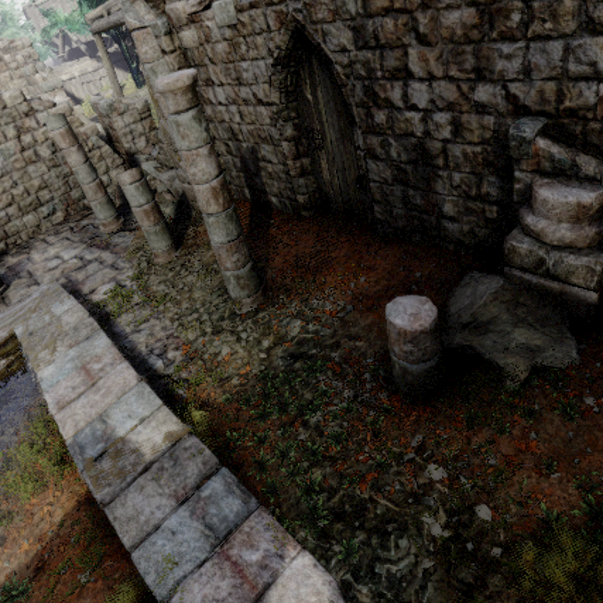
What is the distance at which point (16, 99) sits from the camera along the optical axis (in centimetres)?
1229

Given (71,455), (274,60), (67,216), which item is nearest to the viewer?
(71,455)

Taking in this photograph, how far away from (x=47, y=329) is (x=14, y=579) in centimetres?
450

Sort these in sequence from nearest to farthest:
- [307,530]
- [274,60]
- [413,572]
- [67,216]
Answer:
1. [413,572]
2. [307,530]
3. [274,60]
4. [67,216]

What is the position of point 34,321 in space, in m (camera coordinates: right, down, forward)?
(-5.38, 0.36, 8.96)

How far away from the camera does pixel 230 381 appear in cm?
663

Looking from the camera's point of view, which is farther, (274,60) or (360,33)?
(274,60)

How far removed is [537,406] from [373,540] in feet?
6.99

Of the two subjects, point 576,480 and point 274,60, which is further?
point 274,60

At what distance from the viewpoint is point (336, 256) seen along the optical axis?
26.8 feet

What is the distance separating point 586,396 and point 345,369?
2655 millimetres

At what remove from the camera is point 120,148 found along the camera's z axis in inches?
587

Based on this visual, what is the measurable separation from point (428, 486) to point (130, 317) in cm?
635

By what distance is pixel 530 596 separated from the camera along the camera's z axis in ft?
12.0

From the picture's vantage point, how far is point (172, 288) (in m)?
9.13

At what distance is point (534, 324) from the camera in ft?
18.0

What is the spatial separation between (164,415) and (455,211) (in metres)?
5.06

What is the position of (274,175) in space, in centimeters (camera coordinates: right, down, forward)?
(-60, -278, 965)

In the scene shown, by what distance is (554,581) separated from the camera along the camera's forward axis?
3.63 m

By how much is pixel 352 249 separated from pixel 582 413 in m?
4.45

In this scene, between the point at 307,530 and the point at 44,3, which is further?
the point at 44,3

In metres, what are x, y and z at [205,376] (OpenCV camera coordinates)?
(-1.46, 1.09, 6.89)

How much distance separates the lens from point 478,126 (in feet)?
18.9
